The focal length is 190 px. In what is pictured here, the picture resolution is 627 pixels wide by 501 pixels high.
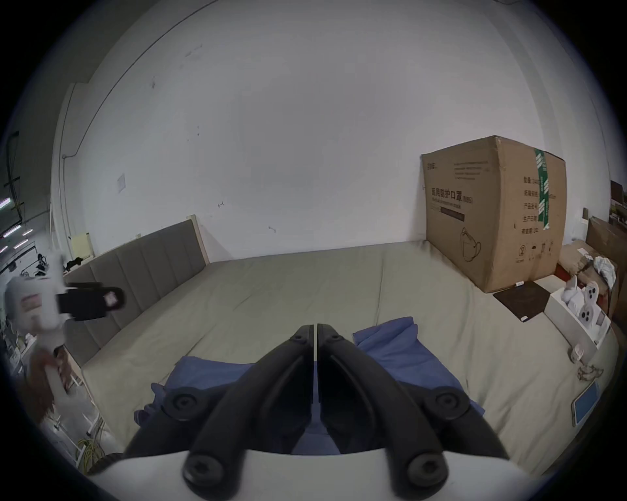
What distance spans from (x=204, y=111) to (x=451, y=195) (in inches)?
61.14

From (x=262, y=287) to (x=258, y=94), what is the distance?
1.125 m

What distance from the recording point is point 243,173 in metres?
1.032

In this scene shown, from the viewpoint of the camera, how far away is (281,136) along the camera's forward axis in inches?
36.51

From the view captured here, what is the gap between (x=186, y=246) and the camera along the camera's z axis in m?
1.057

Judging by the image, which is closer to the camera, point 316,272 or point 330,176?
point 316,272

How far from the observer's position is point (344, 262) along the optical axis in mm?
873

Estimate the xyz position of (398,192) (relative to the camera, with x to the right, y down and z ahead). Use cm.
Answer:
(48.0, -32.9, 94.6)

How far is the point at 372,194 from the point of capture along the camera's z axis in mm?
975

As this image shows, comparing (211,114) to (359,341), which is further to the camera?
(211,114)

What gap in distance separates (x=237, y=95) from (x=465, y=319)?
5.129 ft

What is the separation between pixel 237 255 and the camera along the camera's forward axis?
1.235 meters

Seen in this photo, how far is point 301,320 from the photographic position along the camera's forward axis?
528 millimetres

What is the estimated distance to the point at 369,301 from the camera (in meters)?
0.556

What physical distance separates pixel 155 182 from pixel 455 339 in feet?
6.636

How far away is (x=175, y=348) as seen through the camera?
0.432 metres

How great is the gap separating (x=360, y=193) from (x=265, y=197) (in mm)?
563

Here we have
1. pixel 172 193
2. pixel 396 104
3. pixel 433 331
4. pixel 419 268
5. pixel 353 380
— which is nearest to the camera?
pixel 353 380

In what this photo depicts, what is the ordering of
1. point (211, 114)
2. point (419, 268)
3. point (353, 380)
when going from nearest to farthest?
point (353, 380) < point (419, 268) < point (211, 114)

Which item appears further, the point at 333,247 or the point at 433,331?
the point at 333,247

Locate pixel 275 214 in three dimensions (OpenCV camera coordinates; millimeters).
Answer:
(-228, -220, 1094)

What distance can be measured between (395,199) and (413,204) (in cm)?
11.7

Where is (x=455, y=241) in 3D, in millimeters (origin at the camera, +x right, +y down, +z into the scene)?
(614, -40, 651)
